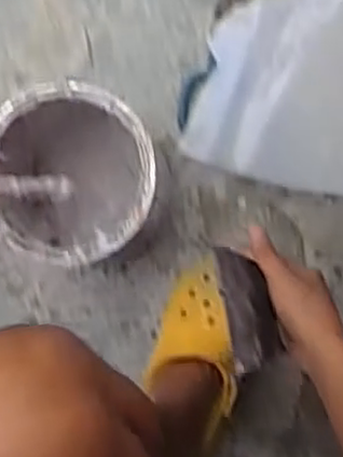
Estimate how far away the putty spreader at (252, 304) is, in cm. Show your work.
Edge pixels: (226, 247), (250, 372)
True size ≈ 11.2 cm
Size in pixels = √((250 - 226)² + (372 - 247)²) = 127 px
Focal length ≈ 780 px
Distance = focal length · true size / size in pixels = 780 · 11.2 / 127 = 68.8 cm
